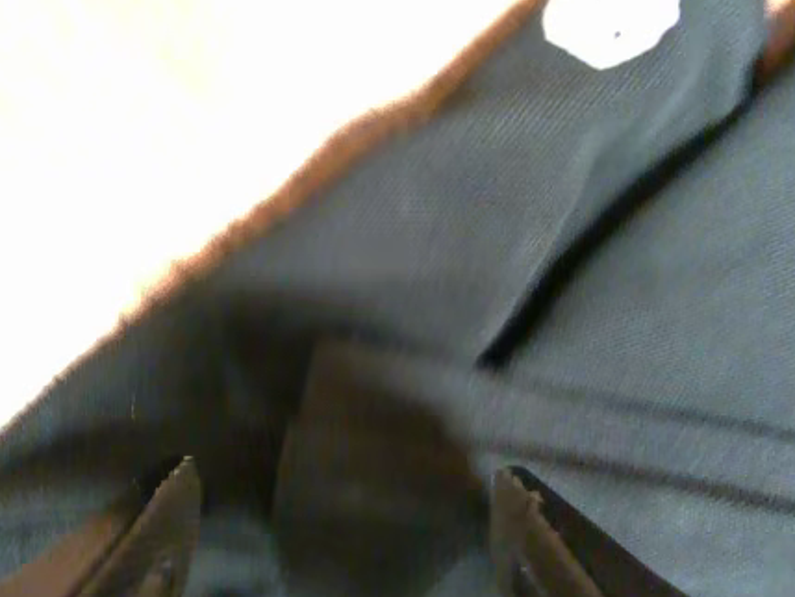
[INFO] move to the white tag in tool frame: 0.04 m to the right, 0.07 m up, 0.04 m forward.
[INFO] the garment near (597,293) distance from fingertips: 0.06 m.
